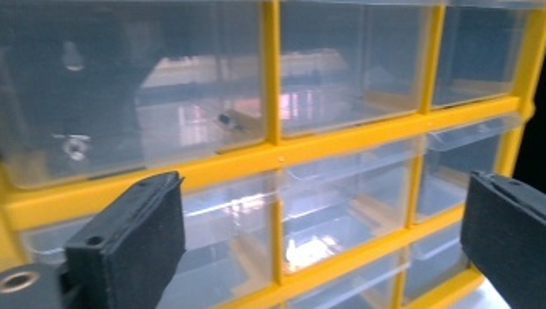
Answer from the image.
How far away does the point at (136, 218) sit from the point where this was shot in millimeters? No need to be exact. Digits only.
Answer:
75
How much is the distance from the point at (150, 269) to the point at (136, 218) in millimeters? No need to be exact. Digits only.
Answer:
13
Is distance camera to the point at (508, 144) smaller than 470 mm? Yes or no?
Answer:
Yes.
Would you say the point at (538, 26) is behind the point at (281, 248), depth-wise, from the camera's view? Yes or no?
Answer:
Yes.
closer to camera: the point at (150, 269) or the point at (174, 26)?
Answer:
point at (150, 269)
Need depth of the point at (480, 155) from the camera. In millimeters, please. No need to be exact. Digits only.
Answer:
304
